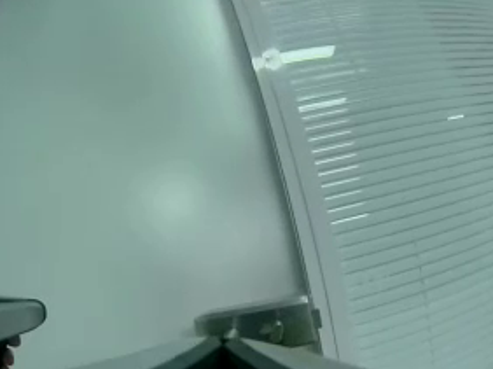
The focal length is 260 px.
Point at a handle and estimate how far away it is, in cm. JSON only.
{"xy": [259, 320], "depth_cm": 34.2}
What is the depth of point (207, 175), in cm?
45.1
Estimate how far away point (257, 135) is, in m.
0.45
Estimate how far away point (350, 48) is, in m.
0.44
